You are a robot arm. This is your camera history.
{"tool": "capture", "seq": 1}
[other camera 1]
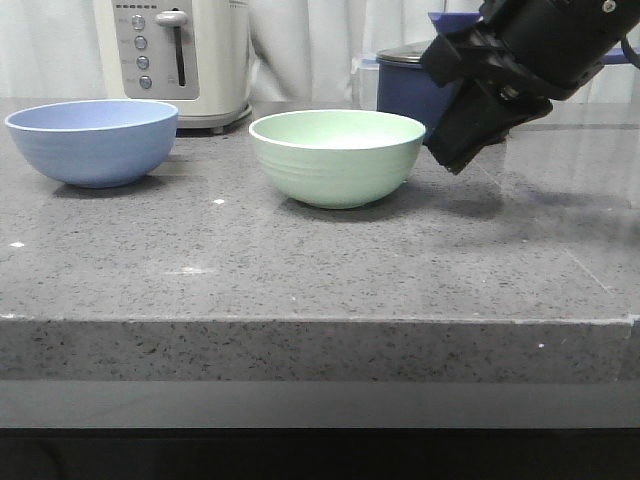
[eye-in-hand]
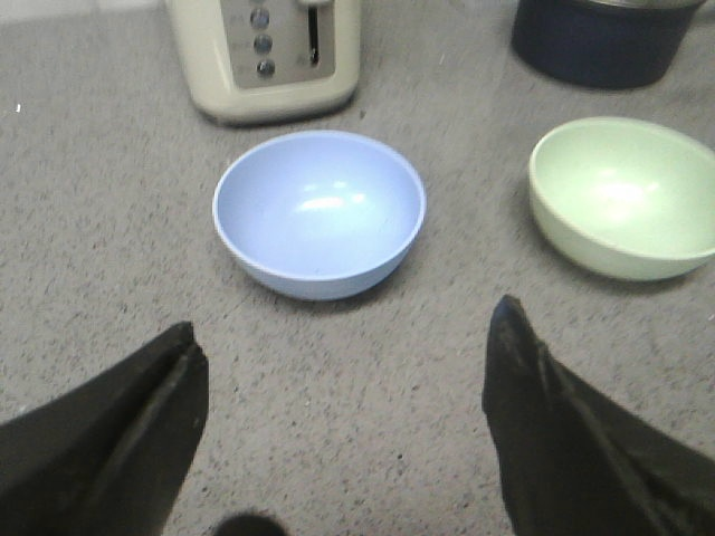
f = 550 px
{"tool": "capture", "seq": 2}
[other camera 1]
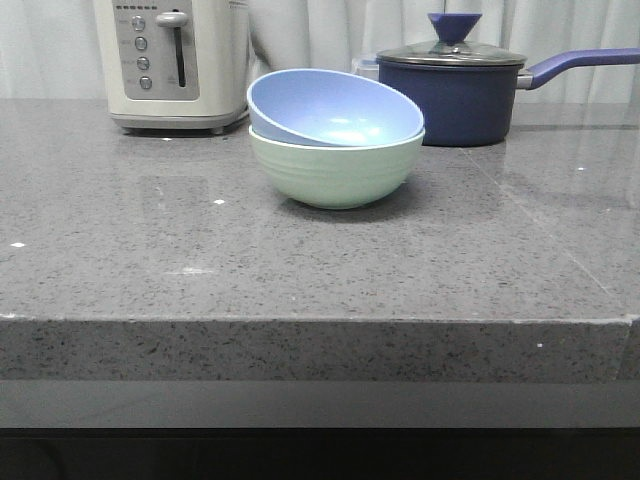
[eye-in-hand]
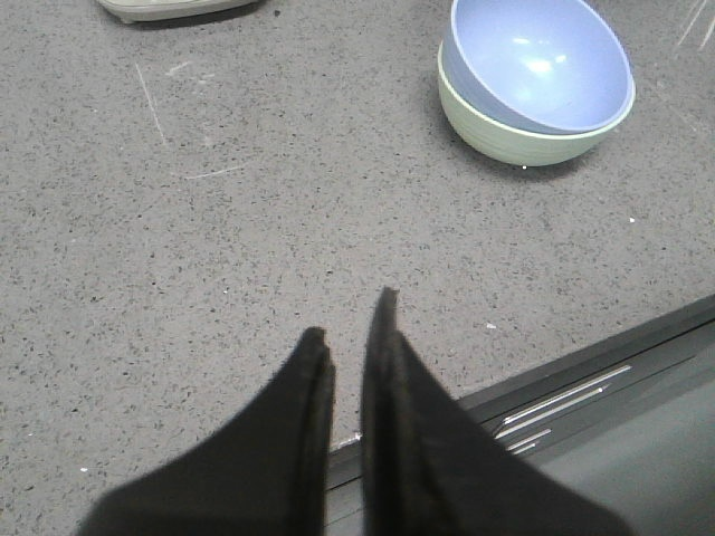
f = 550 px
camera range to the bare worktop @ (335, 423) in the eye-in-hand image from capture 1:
30 centimeters
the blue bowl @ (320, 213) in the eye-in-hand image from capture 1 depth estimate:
39 centimeters
